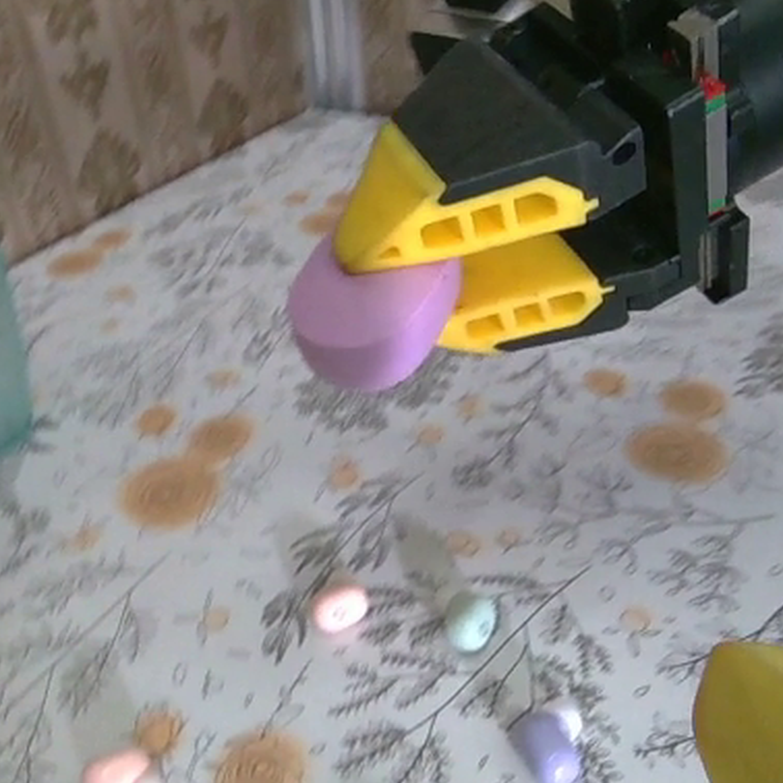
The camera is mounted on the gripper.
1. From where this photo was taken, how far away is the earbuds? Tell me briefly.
Looks like 0.284 m.
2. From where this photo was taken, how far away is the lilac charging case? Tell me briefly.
Looks like 0.211 m.
